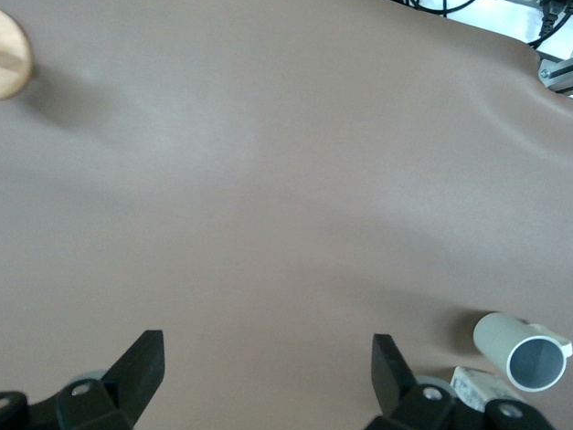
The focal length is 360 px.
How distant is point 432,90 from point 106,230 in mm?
549

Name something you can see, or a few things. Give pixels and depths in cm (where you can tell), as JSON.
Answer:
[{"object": "cup", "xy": [525, 347]}, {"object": "milk", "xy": [480, 388], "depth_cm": 57.1}]

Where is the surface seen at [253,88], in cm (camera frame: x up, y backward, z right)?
(19.1, -53.4, -4.9)

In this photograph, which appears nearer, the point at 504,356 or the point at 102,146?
the point at 504,356

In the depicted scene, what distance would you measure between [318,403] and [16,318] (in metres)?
0.511

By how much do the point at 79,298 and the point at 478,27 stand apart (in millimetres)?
746

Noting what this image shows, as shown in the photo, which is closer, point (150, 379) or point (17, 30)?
point (150, 379)

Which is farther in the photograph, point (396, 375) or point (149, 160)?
point (149, 160)

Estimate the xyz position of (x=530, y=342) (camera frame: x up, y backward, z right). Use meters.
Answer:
(-0.200, -0.543, 0.382)

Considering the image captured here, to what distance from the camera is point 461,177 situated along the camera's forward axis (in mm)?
552

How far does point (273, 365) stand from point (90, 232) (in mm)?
362

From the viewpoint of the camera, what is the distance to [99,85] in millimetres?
531

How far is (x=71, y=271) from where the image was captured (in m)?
0.560

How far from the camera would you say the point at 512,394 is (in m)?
0.577

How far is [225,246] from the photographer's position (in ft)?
1.832

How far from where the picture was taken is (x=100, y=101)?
534mm

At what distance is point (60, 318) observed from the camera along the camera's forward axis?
56.8cm

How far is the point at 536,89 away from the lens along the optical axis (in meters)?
0.535
